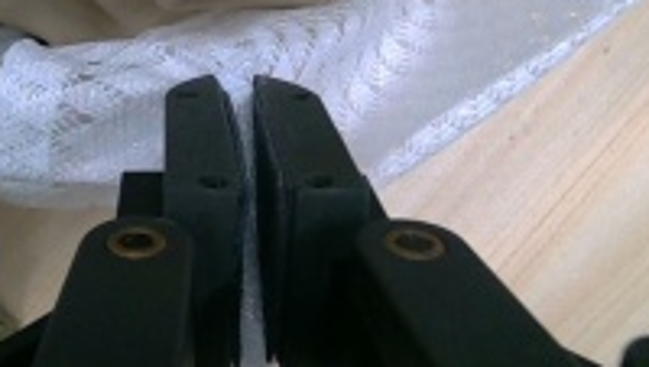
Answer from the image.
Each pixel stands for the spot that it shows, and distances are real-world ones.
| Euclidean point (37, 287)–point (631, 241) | 15.6 centimetres |
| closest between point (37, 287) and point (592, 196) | point (37, 287) |
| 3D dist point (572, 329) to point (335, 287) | 13.7 centimetres |
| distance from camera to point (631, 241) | 20.6 centimetres |
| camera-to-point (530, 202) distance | 19.9 centimetres |
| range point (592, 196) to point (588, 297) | 2.7 centimetres |
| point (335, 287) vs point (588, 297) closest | point (335, 287) |
